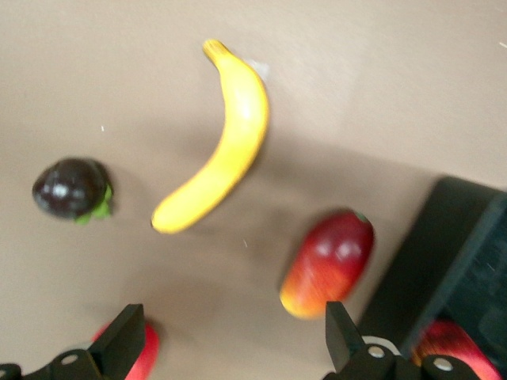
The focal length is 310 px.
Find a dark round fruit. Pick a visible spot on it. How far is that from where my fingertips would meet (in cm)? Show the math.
Where the fingertips would meet: at (236, 309), depth: about 16.4 cm
Dark round fruit: at (72, 189), depth: about 28.2 cm
Ahead = object depth - fingertip depth = 28.2 - 16.4 = 11.8 cm
Right of the fingertips: about -16.0 cm
Down from the fingertips: about -6.6 cm
Total distance = sqrt(ahead^2 + right^2 + down^2) = sqrt(11.8^2 + (-16.0)^2 + (-6.6)^2) = 20.9 cm
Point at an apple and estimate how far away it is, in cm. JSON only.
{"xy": [455, 344], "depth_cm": 29.4}
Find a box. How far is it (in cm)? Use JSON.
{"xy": [444, 238], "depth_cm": 24.3}
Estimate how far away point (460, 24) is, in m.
0.255
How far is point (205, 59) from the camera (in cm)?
28.4
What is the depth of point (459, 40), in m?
0.258
